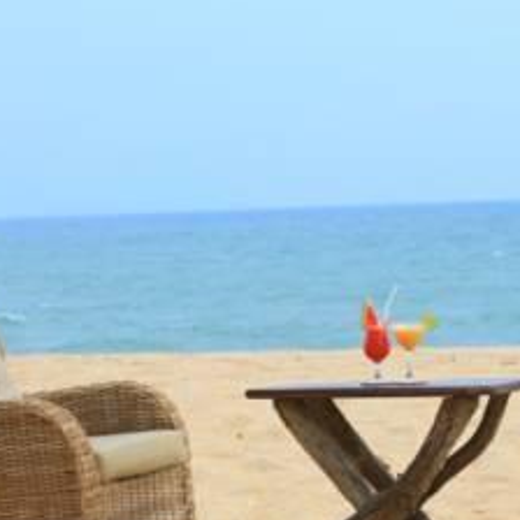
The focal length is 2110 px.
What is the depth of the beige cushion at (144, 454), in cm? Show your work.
Endpoints: (95, 460), (188, 447)
Physical span ≈ 28.2 cm
Span in the image = √((188 − 95)² + (460 − 447)²) = 94 px
Depth = focal length × physical span ÷ span in the image = 2110 × 28.2 ÷ 94 = 633.0 cm
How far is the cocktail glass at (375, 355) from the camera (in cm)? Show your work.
Endpoints: (369, 327), (381, 378)
Physical span ≈ 15.7 cm
Span in the image = √((381 − 369)² + (378 − 327)²) = 52 px
Depth = focal length × physical span ÷ span in the image = 2110 × 15.7 ÷ 52 = 637.1 cm
